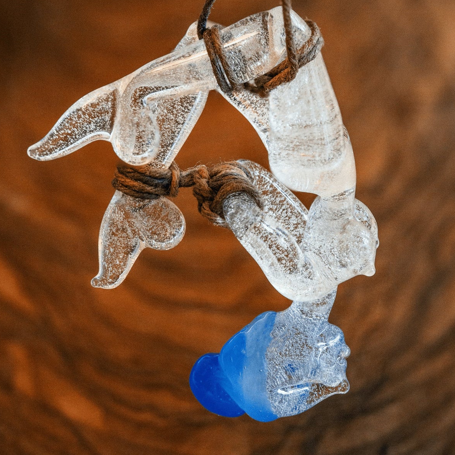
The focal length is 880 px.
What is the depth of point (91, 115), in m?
0.178
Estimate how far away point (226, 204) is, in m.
0.188
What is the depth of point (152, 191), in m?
0.188
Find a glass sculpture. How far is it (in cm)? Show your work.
Pixel: (267, 232)
Edges: (181, 42), (317, 399)
Size in pixels = √((317 − 181)² + (399 − 42)²) = 382 px
Real size ≈ 8.2 cm
Depth = focal length × real size ÷ size in pixels = 880 × 8.2 ÷ 382 = 18.9 cm
